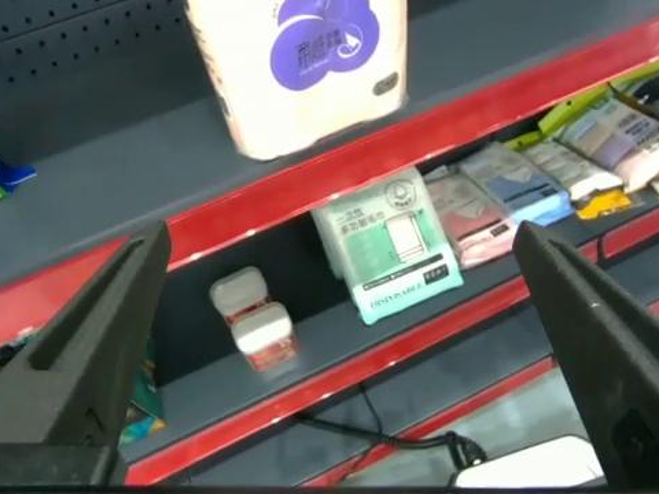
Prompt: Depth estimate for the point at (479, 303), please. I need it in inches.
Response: Approximately 29.3 inches.

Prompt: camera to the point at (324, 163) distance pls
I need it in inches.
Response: Approximately 14.4 inches.

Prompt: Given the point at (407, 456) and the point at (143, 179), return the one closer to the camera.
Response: The point at (143, 179).

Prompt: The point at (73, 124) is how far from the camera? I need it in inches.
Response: Approximately 17.4 inches.

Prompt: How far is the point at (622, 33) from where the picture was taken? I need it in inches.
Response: Approximately 16.3 inches.

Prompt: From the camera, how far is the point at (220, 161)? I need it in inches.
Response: Approximately 14.7 inches.

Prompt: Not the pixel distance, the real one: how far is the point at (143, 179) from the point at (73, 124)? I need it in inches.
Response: Approximately 5.5 inches.

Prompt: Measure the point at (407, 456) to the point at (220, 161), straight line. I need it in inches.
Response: Approximately 35.5 inches.

